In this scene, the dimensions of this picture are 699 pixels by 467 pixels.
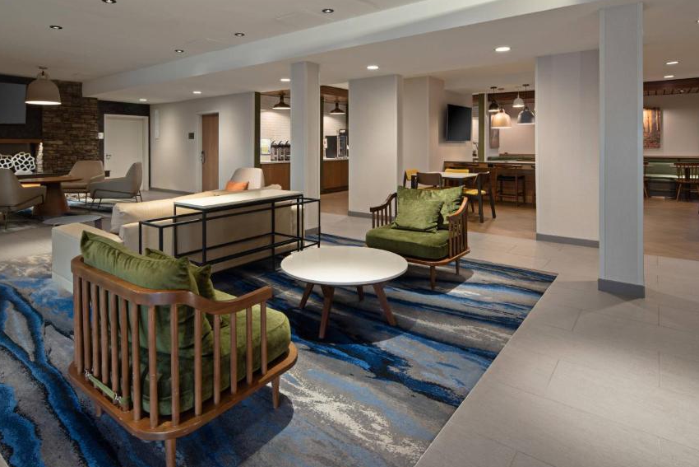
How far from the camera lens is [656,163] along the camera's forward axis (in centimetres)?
1134

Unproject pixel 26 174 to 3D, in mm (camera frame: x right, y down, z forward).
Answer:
(-6646, -1217, 9499)

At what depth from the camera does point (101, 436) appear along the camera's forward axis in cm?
199

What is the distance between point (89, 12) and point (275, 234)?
3.10 metres

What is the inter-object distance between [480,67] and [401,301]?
5774mm

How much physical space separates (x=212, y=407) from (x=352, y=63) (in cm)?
558

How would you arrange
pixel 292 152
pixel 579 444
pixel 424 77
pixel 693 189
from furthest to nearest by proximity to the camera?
pixel 693 189, pixel 424 77, pixel 292 152, pixel 579 444

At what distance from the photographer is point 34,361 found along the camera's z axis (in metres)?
2.68

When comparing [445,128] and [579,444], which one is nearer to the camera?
[579,444]

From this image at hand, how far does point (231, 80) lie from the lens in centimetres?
808

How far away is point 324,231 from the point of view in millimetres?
7022

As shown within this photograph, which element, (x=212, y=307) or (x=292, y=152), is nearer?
(x=212, y=307)

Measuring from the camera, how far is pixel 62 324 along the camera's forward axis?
10.6 ft

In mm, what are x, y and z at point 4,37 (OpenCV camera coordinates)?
(-4568, -2589, 6099)

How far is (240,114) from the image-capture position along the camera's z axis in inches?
403

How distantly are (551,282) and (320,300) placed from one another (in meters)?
2.21

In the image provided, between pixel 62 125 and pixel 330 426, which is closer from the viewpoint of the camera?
pixel 330 426

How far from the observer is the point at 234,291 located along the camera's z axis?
410 cm

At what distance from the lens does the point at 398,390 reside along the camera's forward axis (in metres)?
2.46

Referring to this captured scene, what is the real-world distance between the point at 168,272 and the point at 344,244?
4556 millimetres

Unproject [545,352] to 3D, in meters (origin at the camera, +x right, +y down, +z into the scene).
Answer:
(1.20, 0.73, 2.94)

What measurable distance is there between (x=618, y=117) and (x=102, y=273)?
401 centimetres

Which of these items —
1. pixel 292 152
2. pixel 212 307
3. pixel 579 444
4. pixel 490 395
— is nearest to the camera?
pixel 212 307
